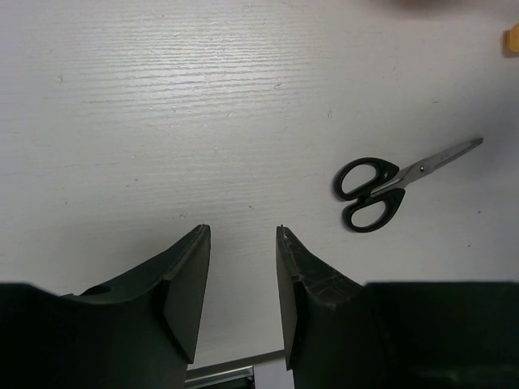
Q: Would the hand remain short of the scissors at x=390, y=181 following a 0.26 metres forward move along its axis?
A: no
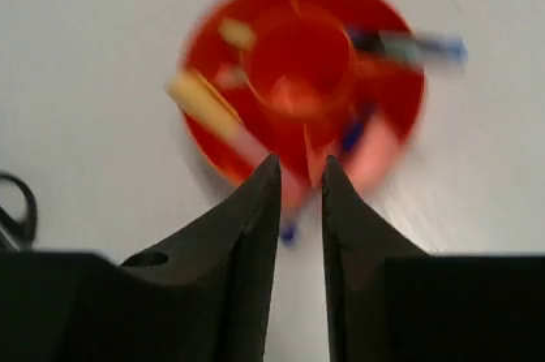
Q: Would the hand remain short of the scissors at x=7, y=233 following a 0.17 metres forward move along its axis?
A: no
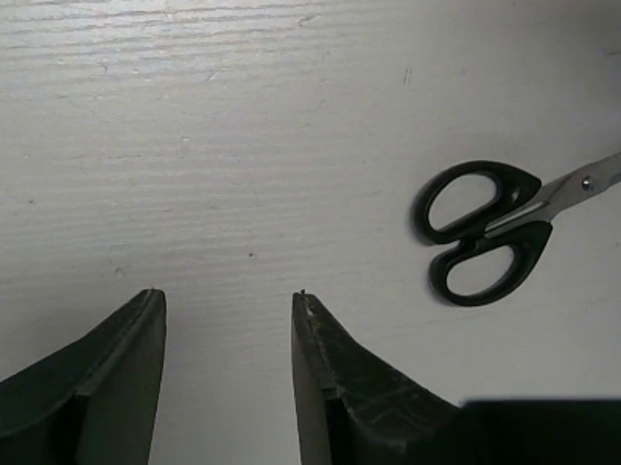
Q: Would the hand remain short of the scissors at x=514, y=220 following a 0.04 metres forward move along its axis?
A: yes
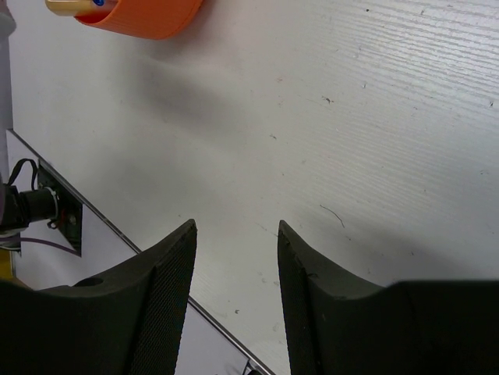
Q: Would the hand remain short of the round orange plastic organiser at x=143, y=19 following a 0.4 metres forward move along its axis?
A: no
